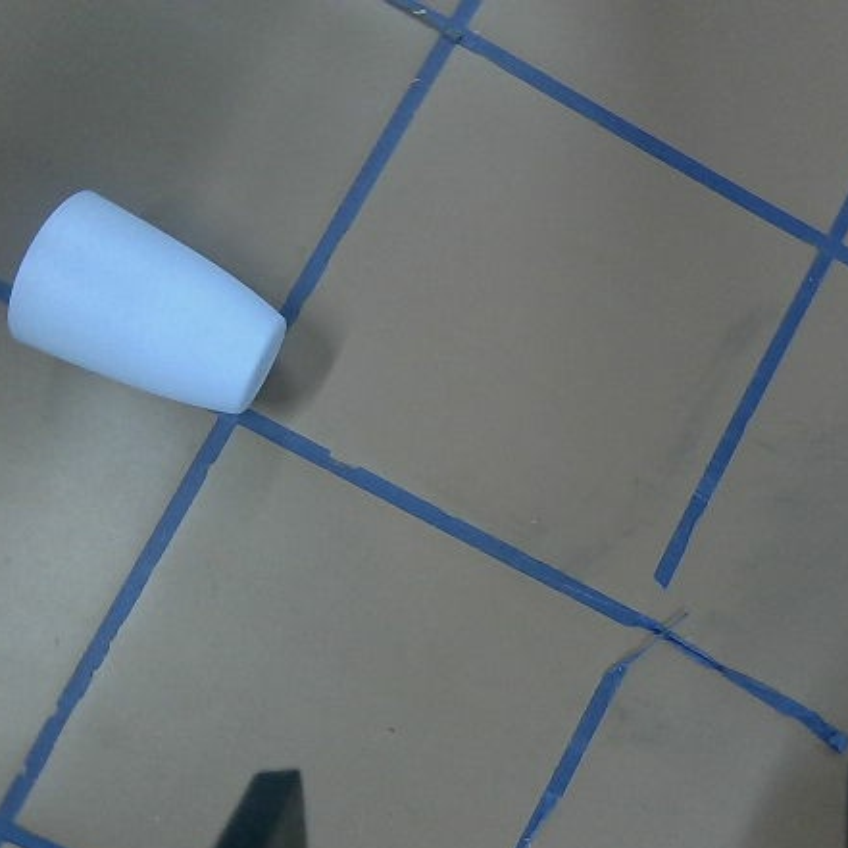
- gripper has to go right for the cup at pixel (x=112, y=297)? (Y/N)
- N.
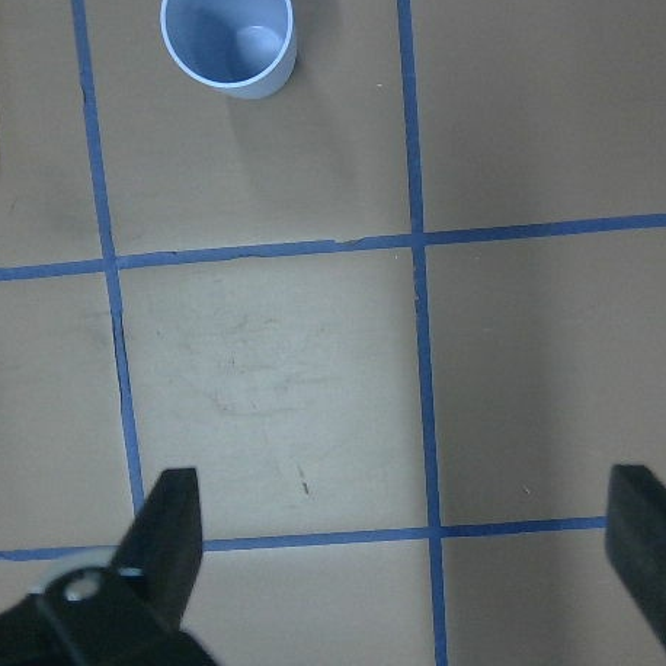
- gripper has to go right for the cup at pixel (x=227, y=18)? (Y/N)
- N.
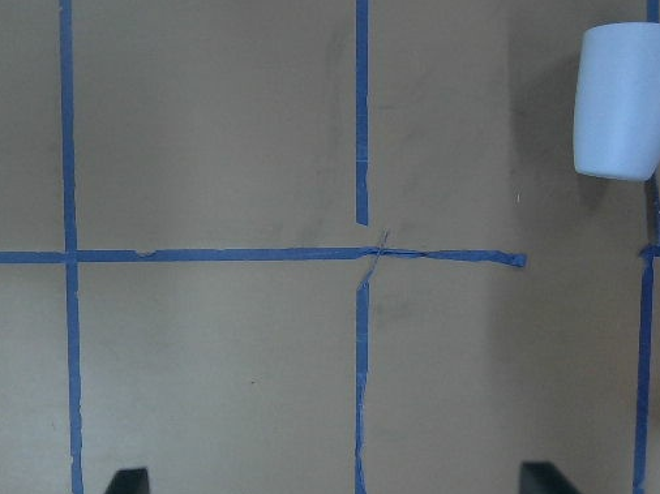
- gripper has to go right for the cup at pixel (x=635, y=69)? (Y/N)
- Y.
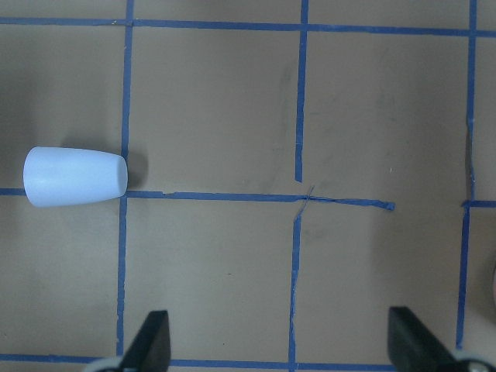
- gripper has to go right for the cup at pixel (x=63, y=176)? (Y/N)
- N.
